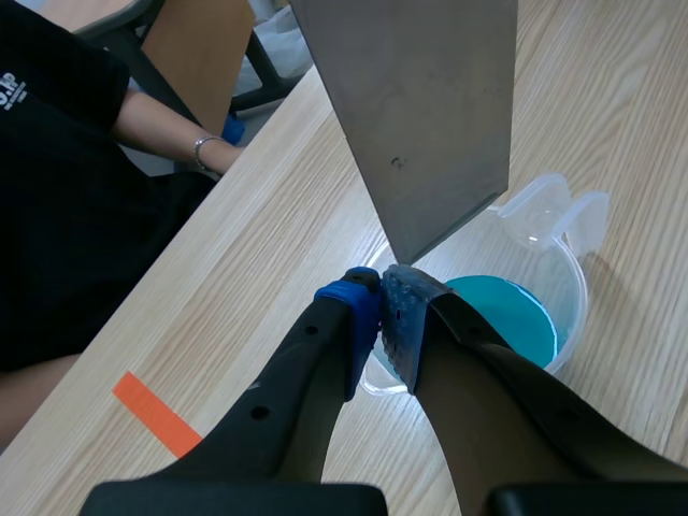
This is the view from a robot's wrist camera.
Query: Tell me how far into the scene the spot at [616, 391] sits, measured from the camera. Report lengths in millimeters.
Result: 213 millimeters
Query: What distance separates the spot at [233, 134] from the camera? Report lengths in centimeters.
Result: 184.2 centimeters
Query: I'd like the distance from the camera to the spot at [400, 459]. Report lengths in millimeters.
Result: 233 millimeters
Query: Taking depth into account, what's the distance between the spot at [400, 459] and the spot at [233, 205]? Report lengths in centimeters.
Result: 27.1 centimeters
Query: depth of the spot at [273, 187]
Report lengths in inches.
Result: 15.5 inches
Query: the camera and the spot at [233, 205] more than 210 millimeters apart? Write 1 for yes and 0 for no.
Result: 1
